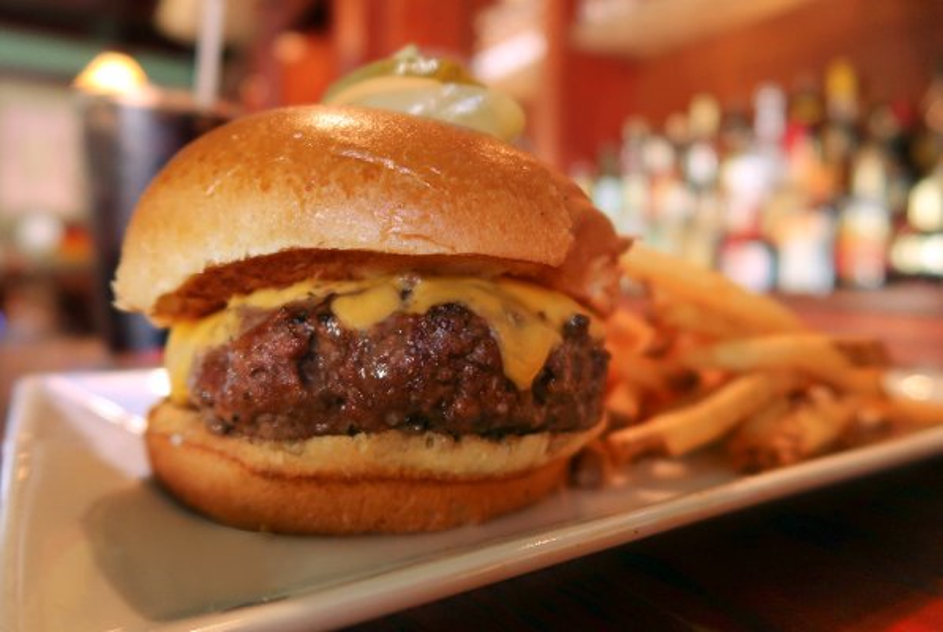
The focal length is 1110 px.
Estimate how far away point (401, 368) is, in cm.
25.1
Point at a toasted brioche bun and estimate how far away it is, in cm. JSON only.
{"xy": [356, 210], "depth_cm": 24.0}
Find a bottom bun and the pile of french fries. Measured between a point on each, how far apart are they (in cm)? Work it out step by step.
Bottom bun: at (354, 477), depth ≈ 25.3 cm
Pile of french fries: at (733, 376), depth ≈ 33.8 cm
Gap in the image plane ≈ 10.9 cm
Depth gap = 33.8 - 25.3 = 8.5 cm
Distance = sqrt(gap in the image plane^2 + depth gap^2) = sqrt(10.9^2 + 8.5^2) = 13.8 cm
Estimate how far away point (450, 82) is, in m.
0.286
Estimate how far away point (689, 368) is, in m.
0.346
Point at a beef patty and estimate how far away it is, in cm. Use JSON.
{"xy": [390, 376], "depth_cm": 25.0}
